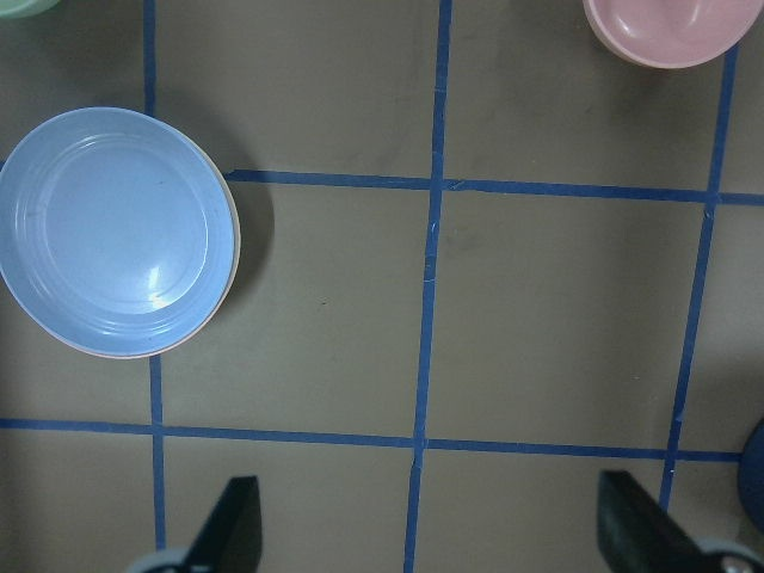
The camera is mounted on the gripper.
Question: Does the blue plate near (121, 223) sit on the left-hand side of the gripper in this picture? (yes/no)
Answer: Yes

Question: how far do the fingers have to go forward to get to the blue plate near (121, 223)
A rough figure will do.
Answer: Approx. 13 inches

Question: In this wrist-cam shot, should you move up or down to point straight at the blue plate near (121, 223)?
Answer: Up

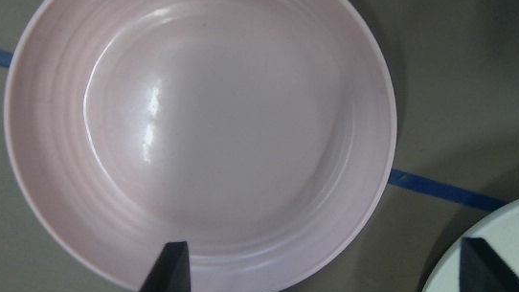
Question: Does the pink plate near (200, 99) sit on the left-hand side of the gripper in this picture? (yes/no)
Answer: Yes

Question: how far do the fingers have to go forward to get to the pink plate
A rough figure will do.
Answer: Approx. 3 inches

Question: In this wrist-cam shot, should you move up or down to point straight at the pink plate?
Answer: Up

